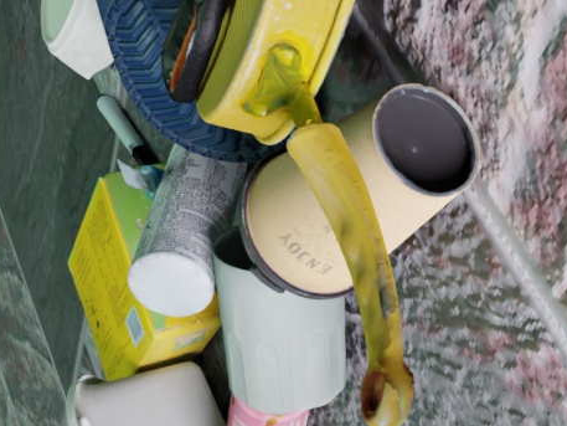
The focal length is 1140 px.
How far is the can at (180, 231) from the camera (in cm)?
79.6
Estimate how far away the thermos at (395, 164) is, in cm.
61.4
